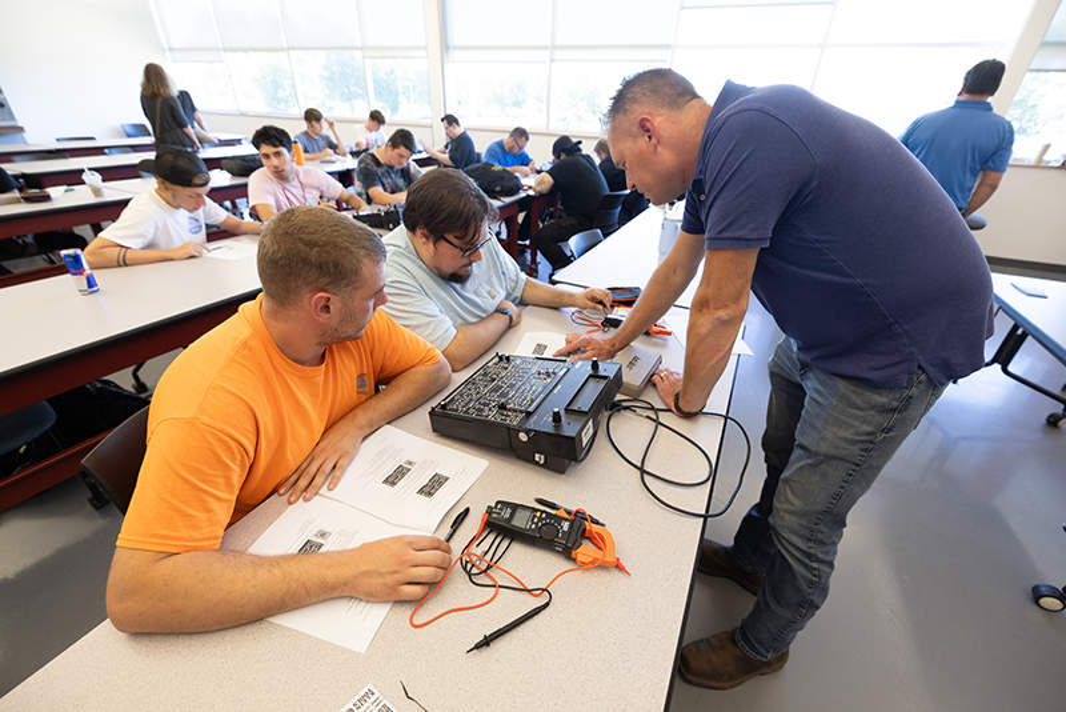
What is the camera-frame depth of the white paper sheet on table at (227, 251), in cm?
241.4
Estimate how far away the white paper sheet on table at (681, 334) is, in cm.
158.8
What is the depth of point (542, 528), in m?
0.805
